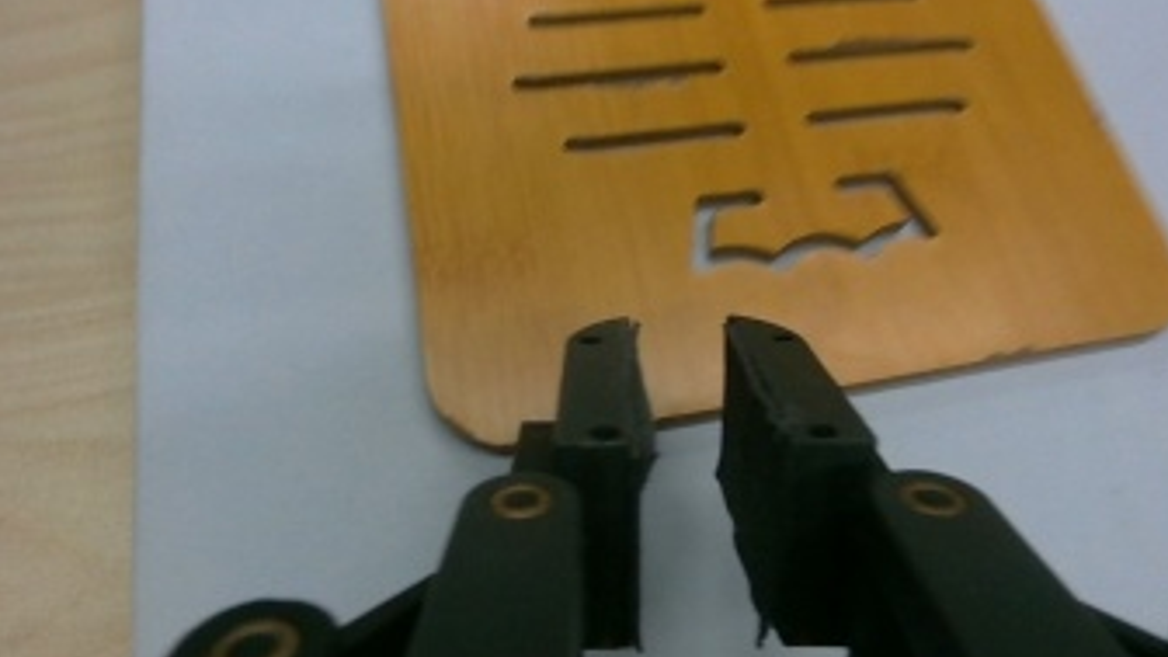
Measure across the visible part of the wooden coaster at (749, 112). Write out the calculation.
True size: about 13.7 cm
Edge pixels: (408, 181), (1085, 102)
Size in the image = sqrt((1085 - 408)^2 + (181 - 102)^2) = 682 px
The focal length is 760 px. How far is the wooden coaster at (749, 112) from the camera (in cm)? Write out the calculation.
Depth = focal length * true size / size in the image = 760 * 13.7 / 682 = 15.3 cm
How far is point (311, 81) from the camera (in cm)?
14.2
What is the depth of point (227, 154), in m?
0.134
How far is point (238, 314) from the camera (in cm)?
12.3
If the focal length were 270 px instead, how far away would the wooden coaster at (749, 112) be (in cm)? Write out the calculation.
Depth = focal length * true size / size in the image = 270 * 13.7 / 682 = 5.4 cm
